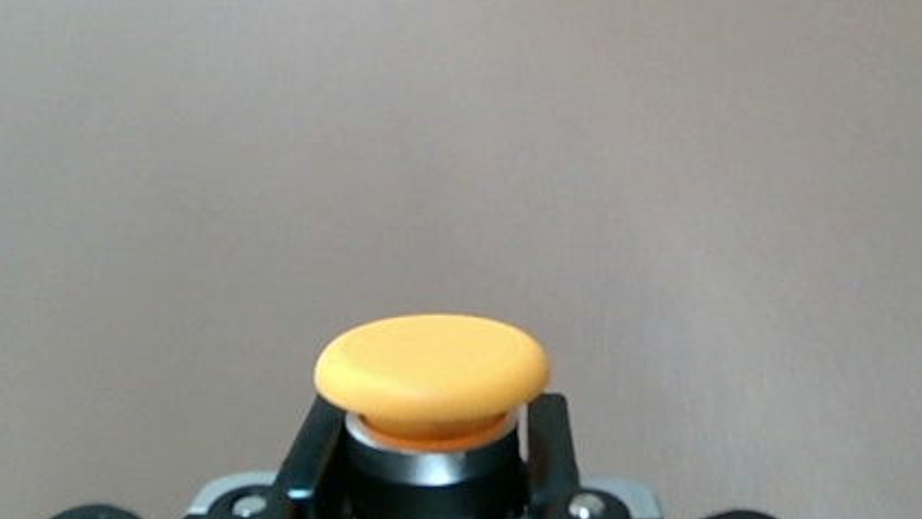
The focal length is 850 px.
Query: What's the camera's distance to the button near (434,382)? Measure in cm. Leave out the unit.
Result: 12.9
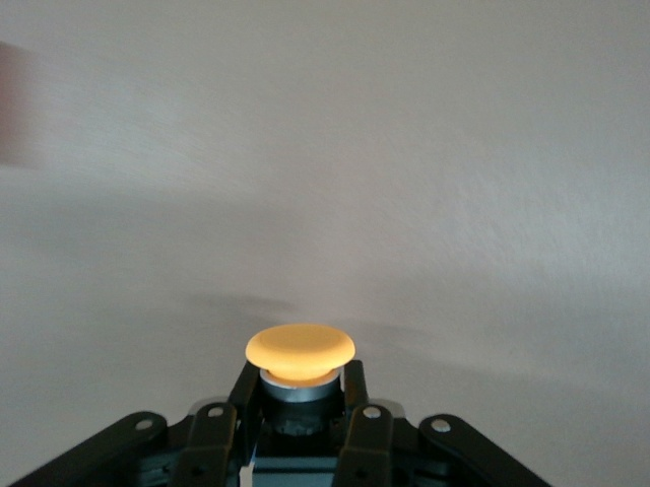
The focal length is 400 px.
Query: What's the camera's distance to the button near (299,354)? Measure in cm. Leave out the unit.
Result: 13.3
